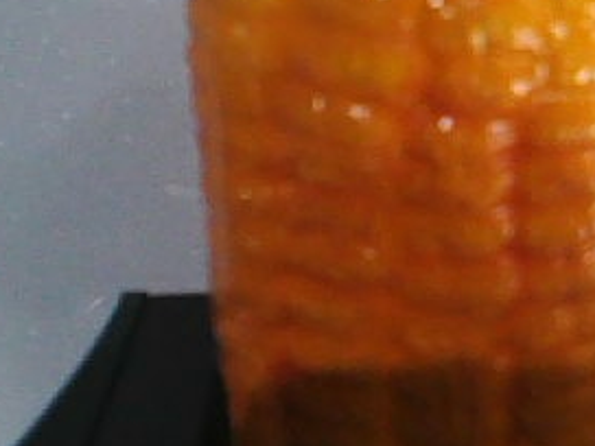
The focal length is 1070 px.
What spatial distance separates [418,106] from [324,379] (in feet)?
0.08

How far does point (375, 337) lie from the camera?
0.09m

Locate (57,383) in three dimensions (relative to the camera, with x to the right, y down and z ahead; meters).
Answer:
(-0.029, 0.019, 0.143)

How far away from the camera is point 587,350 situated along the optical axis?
0.09 m

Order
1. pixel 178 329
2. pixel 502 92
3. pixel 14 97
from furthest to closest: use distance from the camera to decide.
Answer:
1. pixel 14 97
2. pixel 178 329
3. pixel 502 92

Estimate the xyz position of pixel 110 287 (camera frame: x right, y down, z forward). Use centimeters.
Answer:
(-2.3, 0.8, 13.9)

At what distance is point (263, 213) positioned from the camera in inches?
3.44

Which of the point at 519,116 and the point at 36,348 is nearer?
the point at 519,116

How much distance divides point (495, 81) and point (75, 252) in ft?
0.24

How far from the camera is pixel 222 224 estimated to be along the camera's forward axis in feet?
0.30

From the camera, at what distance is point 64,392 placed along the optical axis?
3.84 inches

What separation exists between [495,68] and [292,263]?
23 mm

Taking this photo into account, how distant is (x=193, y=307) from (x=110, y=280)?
33 mm

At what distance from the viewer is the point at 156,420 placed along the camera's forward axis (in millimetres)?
94

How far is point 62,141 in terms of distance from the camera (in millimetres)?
134

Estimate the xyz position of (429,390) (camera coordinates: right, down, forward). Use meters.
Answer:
(0.011, 0.013, 0.089)

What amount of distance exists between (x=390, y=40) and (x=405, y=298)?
0.82 inches

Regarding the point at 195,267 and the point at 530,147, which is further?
the point at 195,267

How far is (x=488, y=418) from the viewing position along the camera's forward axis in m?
0.09

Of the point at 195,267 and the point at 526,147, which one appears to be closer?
the point at 526,147

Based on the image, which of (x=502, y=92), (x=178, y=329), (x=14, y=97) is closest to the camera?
(x=502, y=92)

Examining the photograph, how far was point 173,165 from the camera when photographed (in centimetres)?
13.4
